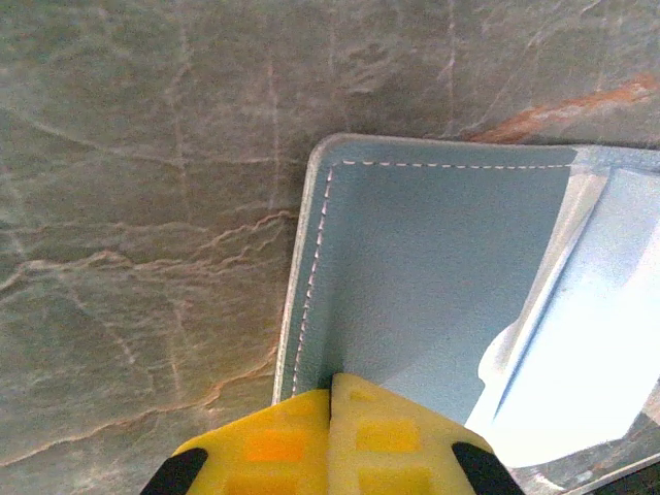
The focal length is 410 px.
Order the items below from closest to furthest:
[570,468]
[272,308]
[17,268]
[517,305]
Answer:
1. [17,268]
2. [272,308]
3. [517,305]
4. [570,468]

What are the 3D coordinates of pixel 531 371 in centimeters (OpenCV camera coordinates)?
(6.3, 3.8, 12.4)

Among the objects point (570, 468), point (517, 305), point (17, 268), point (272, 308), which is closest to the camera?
point (17, 268)

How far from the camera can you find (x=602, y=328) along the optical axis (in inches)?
5.09

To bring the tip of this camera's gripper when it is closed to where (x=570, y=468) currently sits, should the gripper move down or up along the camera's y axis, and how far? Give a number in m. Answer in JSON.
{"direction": "down", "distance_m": 0.076}

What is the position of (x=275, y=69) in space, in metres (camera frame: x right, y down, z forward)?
(-0.007, -0.026, 0.059)

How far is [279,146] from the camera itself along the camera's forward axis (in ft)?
0.212

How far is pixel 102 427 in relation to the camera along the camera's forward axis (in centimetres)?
7.7

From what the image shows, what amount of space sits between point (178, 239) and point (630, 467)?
1.023 ft

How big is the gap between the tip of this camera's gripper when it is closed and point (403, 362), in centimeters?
2.0

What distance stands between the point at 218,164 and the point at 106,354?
0.039 metres

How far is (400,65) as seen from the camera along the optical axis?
6.6cm

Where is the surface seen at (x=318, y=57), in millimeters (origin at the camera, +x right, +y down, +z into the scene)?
(-1, -29, 60)

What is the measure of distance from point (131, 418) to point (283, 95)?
0.067 meters

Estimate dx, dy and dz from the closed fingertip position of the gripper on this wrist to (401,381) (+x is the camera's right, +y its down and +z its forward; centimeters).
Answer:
(1.8, -0.2, 0.7)

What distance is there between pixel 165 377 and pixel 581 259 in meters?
0.106

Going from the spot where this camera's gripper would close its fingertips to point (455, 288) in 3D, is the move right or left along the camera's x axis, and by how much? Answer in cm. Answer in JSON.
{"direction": "right", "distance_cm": 2.9}

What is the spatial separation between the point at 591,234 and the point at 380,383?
6.7 centimetres

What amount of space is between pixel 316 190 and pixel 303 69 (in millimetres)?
19

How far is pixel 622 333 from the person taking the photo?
0.448 ft

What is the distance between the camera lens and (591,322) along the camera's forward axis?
4.90 inches

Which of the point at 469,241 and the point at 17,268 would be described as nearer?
the point at 17,268

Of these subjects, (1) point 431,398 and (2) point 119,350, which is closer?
(2) point 119,350

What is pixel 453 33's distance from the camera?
0.220 ft

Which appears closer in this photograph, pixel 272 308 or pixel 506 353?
pixel 272 308

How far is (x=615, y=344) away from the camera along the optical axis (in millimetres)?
138

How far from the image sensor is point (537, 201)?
0.299 feet
